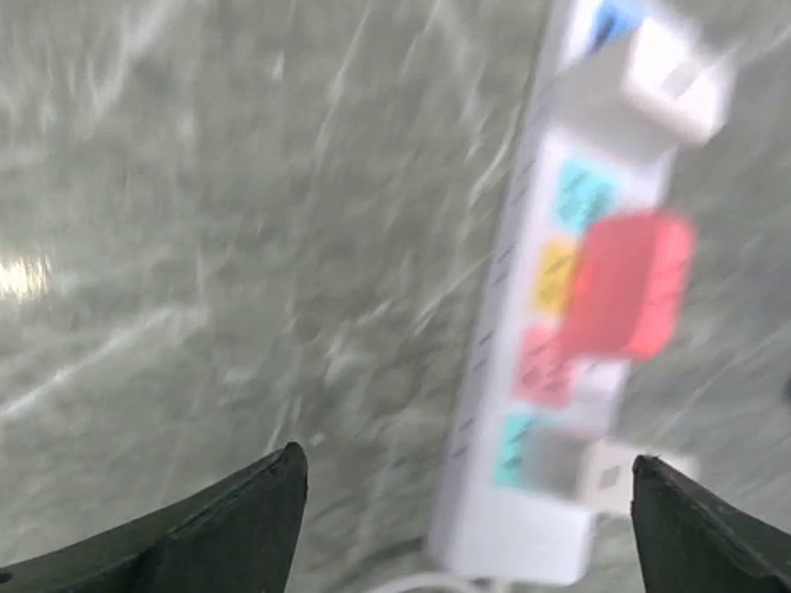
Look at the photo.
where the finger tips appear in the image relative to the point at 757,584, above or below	above
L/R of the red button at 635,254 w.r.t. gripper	right
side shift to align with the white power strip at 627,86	right 5.8 centimeters
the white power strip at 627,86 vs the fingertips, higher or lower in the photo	higher
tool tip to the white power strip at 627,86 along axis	18.5 centimeters
